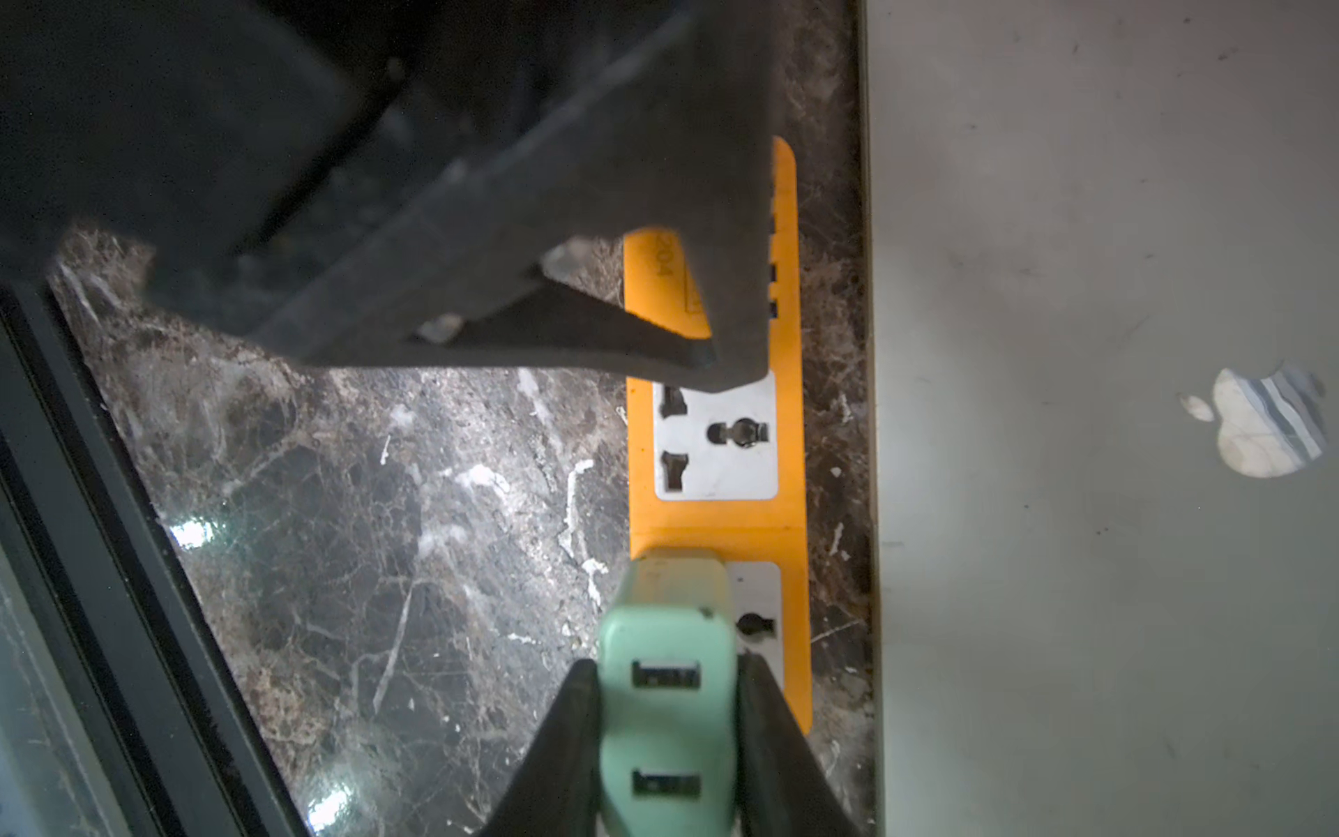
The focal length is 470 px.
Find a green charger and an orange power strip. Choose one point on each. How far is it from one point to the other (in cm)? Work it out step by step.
Green charger: at (667, 629), depth ~ 8.4 cm
Orange power strip: at (746, 530), depth ~ 12.8 cm
Difference across the image ~ 2.3 cm
Depth difference = 12.8 - 8.4 = 4.4 cm
Total distance = sqrt(difference across the image**2 + depth difference**2) = sqrt(2.3**2 + 4.4**2) = 5.0 cm
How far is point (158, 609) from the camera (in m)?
0.177
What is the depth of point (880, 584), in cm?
14.2
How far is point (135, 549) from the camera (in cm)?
17.6
